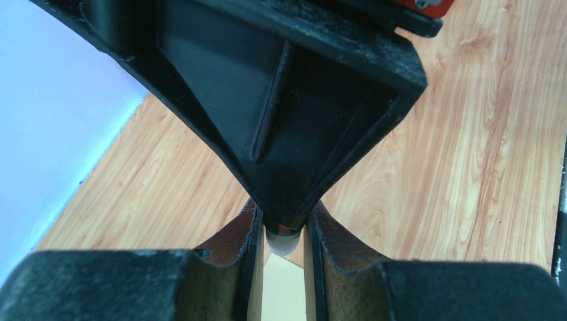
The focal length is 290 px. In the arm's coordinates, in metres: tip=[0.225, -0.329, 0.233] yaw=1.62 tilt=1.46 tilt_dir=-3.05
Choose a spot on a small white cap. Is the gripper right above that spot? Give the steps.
Small white cap: pixel (282, 244)
Going straight down, the gripper lands at: (354, 277)
Error right in the picture ~ 0.004 m
Error up in the picture ~ -0.028 m, after correcting for the viewing angle (in raw pixels, the point is above the landing spot)
Picture right, in the arm's axes = (cos(yaw), sin(yaw)) = (cos(1.62), sin(1.62)) = (-0.049, 0.999)
Picture up, in the arm's axes = (-sin(yaw), cos(yaw)) = (-0.999, -0.049)
Move = error right * picture right + error up * picture up = 0.004 * (-0.049, 0.999) + (-0.028) * (-0.999, -0.049) = (0.028, 0.005) m
New position = tip + move = (0.225, -0.329) + (0.028, 0.005) = (0.253, -0.324) m
Length of the move = sqrt(0.028**2 + 0.005**2) = 0.028 m
Lined up (within 0.02 m)? 0.028 >= 0.02, so no
